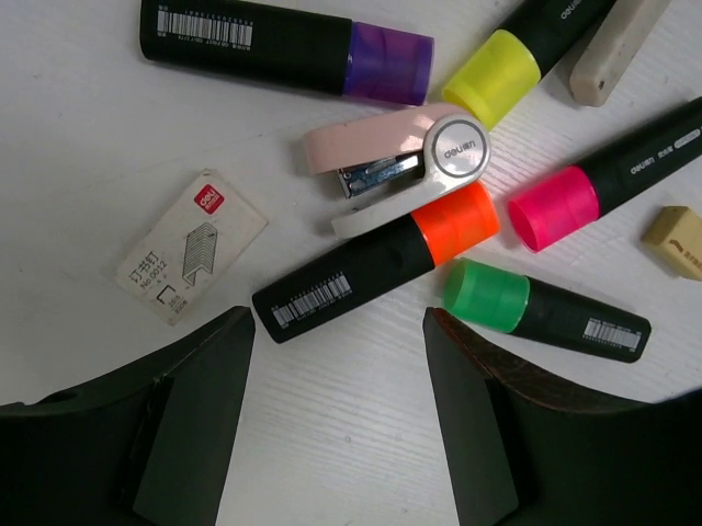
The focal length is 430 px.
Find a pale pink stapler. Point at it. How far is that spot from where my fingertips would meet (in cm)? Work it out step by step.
Where the fingertips would meet: at (337, 316), depth ~ 14.9 cm
Pale pink stapler: at (432, 147), depth ~ 15.5 cm
Ahead = object depth - fingertip depth = 15.5 - 14.9 = 0.6 cm
Right of the fingertips ~ 3.4 cm
Down from the fingertips ~ -6.0 cm
Straight-line distance = sqrt(ahead**2 + right**2 + down**2) = sqrt(0.6**2 + 3.4**2 + (-6.0)**2) = 6.9 cm
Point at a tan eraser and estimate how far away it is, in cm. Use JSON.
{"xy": [674, 236], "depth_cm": 19.4}
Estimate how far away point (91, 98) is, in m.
0.158
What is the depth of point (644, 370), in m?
0.220
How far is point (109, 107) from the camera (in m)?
0.159
